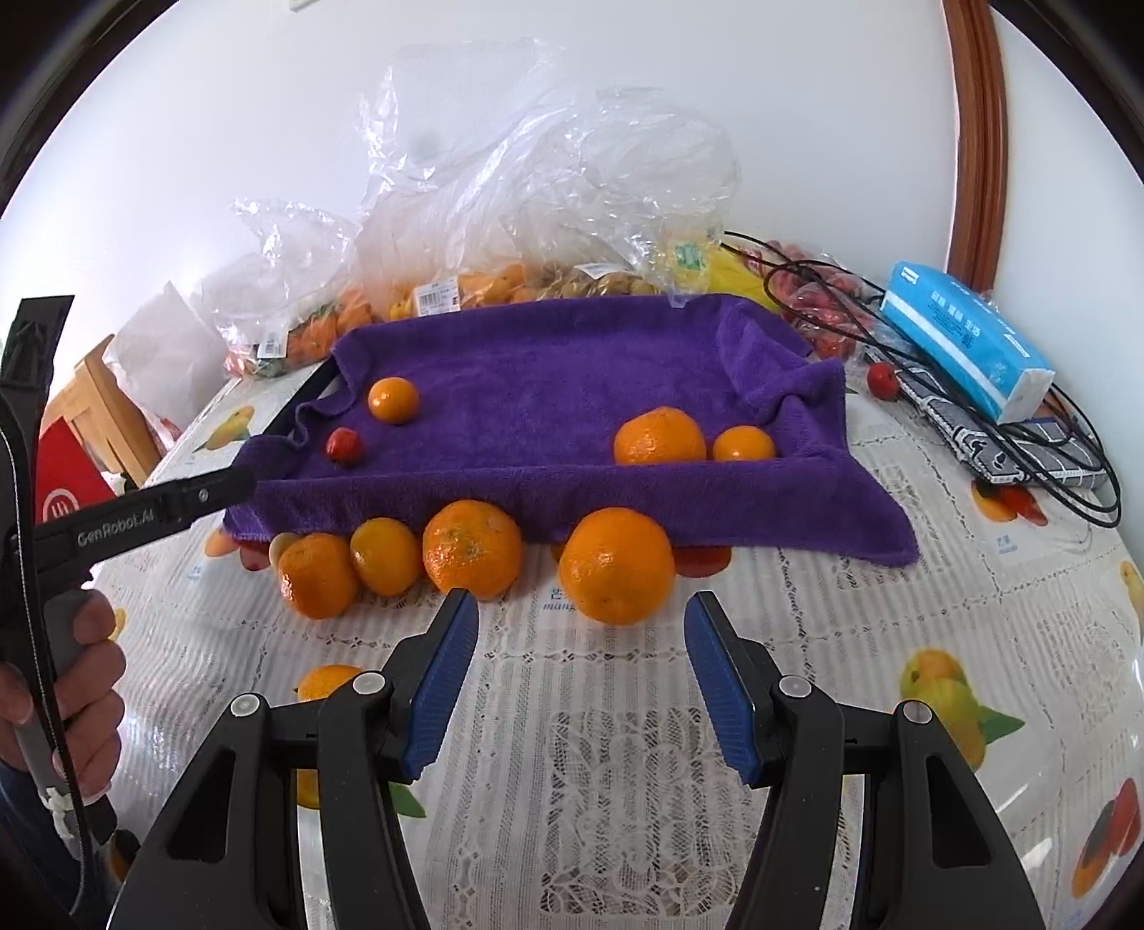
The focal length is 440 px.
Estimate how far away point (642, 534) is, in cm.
15.4
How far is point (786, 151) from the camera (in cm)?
34.6
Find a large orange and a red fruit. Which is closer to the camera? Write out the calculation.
Large orange: pixel (617, 563), depth ≈ 14.8 cm
Red fruit: pixel (884, 385), depth ≈ 25.7 cm
Compare the depths: 14.8 < 25.7
Closer: large orange
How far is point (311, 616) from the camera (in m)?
0.17
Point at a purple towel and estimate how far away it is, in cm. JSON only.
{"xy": [530, 392], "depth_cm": 28.4}
